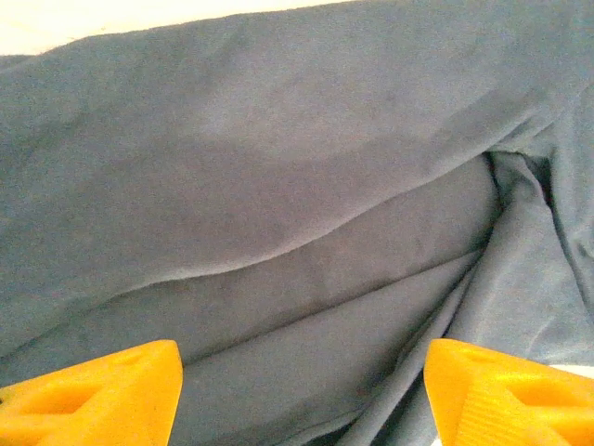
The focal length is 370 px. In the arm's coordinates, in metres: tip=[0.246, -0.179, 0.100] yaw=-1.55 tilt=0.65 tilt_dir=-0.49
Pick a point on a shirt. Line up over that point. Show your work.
Shirt: at (278, 186)
Spot straight below the gripper: (241, 316)
Gap right in the image ≈ 0.017 m
Gap up in the image ≈ 0.063 m
Image right, in the arm's axes = (cos(yaw), sin(yaw)) = (cos(-1.55), sin(-1.55)) = (0.021, -1.000)
Image up, in the arm's axes = (-sin(yaw), cos(yaw)) = (1.000, 0.021)
Move = gap right × image right + gap up × image up = 0.017 × (0.021, -1.000) + 0.063 × (1.000, 0.021) = (0.063, -0.016) m
New position = tip + move = (0.246, -0.179) + (0.063, -0.016) = (0.309, -0.195) m
Distance to move = √(0.063² + (-0.016)²) = 0.065 m
Lined up before the move (within 0.02 m)? 0.065 ≥ 0.02, so no
